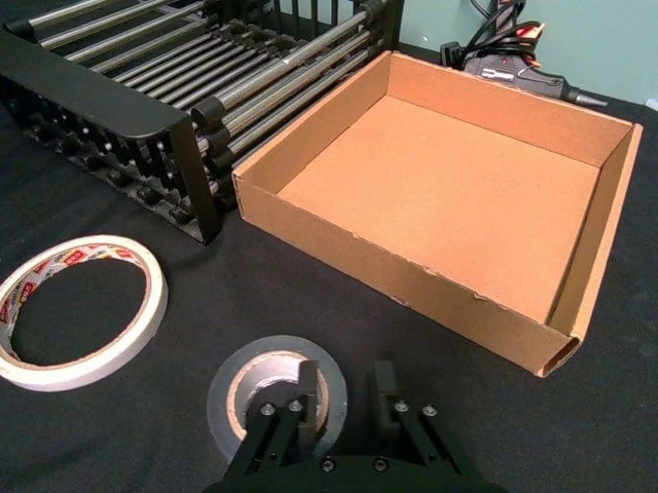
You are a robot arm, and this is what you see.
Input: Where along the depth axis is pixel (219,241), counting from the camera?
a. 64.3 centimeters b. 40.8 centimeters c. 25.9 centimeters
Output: c.
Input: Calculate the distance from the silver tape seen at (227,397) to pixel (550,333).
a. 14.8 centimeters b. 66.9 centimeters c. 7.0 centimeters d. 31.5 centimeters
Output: a.
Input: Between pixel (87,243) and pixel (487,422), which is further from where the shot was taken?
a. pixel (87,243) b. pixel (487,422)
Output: a.
